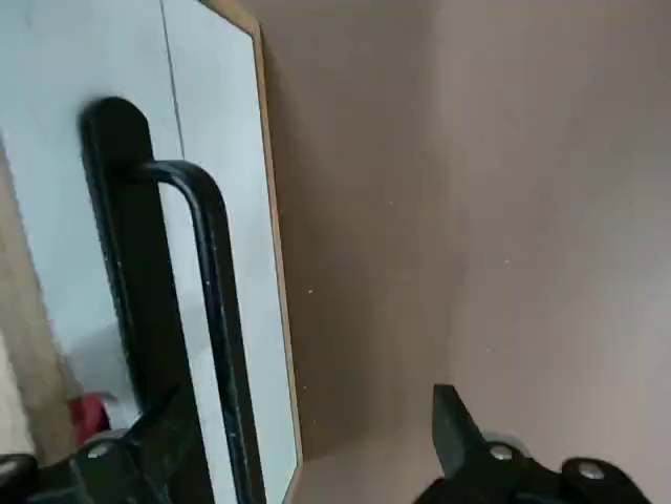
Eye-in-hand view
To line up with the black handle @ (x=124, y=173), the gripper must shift left.
